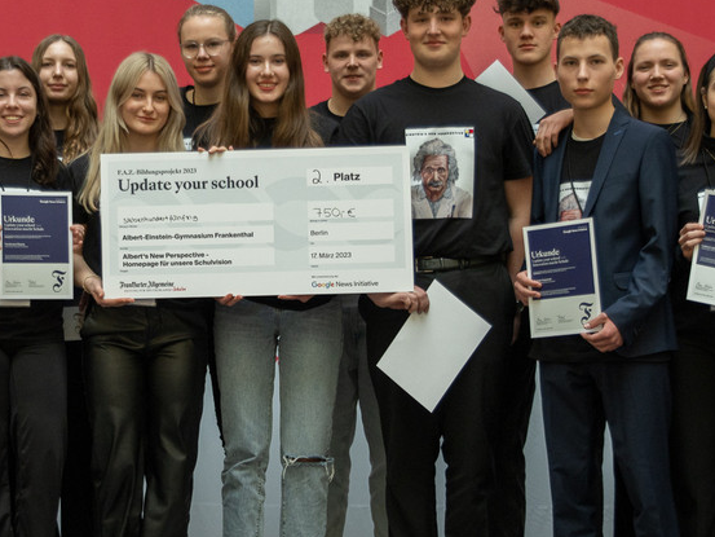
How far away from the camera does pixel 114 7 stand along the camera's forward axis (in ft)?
17.6

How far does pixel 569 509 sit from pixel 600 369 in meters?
0.45

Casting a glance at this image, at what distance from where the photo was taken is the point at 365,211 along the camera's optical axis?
3.86 metres

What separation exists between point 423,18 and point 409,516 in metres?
1.56

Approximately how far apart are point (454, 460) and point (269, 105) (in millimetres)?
1288

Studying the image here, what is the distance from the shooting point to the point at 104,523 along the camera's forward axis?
12.9 ft

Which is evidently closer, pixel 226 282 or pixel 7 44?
pixel 226 282

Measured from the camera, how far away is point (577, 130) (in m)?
3.93

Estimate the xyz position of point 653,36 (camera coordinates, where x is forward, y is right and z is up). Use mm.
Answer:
(4296, 1012, 795)

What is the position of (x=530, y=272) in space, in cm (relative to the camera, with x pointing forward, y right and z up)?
(381, 53, -1)

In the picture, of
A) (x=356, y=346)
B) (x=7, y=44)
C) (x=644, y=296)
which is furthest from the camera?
(x=7, y=44)

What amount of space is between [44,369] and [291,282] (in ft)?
2.78

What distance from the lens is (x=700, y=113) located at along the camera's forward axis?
13.0 ft

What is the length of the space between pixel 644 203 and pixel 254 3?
226 cm

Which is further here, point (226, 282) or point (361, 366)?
point (361, 366)

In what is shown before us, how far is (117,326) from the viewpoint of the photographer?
3.91m

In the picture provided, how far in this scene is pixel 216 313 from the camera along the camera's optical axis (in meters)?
4.06

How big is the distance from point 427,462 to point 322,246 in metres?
0.76

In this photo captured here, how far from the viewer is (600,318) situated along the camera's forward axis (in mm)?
3676

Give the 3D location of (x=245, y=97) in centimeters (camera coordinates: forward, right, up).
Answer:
(401, -37, 56)

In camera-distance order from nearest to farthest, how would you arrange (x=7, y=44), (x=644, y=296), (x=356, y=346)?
1. (x=644, y=296)
2. (x=356, y=346)
3. (x=7, y=44)

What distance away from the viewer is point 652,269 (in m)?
3.71

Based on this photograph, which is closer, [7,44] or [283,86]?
[283,86]
